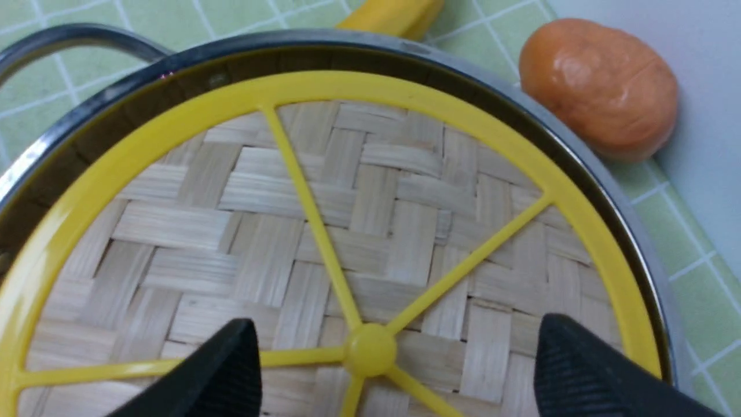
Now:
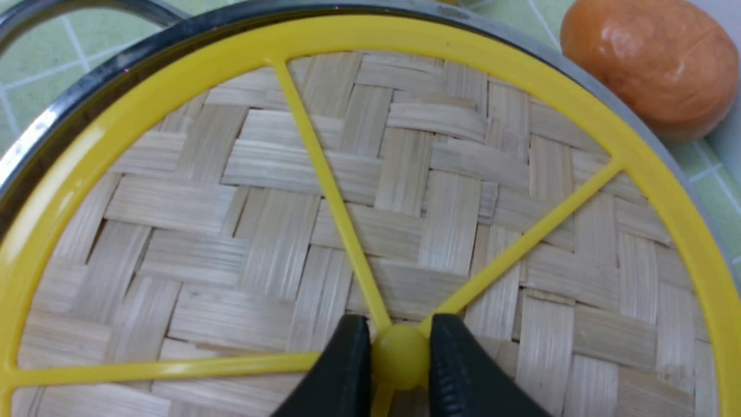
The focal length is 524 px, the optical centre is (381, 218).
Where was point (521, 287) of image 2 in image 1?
[469, 297]
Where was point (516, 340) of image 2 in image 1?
[464, 340]
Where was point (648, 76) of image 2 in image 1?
[595, 103]
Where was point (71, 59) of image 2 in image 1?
[60, 89]
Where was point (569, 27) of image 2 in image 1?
[527, 57]
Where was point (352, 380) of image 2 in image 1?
on the gripper
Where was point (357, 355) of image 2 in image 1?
on the gripper
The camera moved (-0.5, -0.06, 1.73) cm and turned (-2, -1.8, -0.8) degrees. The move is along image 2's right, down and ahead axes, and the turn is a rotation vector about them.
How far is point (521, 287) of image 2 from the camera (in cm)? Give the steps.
In image 1: (469, 297)
Lens distortion: small
Without the rotation = (469, 297) rotated by (2, 1.8, 0.8) degrees = (485, 280)
Disparity in x = 485 − 521 = -36 px
Pixels from centre = 485 − 381 = 104 px
Depth = (focal length × move right − pixels from centre × move ahead) / disparity = (524 × (-0.5) − 104 × 1.73) / (-36) = (-262 − 179.92) / (-36) = -441.92 / (-36) = 12.3 cm
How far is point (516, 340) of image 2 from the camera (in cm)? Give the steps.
In image 1: (464, 340)
Lens distortion: small
Without the rotation = (464, 340) rotated by (2, 1.8, 0.8) degrees = (479, 323)
Disparity in x = 479 − 516 = -37 px
Pixels from centre = 479 − 381 = 98 px
Depth = (focal length × move right − pixels from centre × move ahead) / disparity = (524 × (-0.5) − 98 × 1.73) / (-37) = (-262 − 169.54) / (-37) = -431.54 / (-37) = 11.7 cm
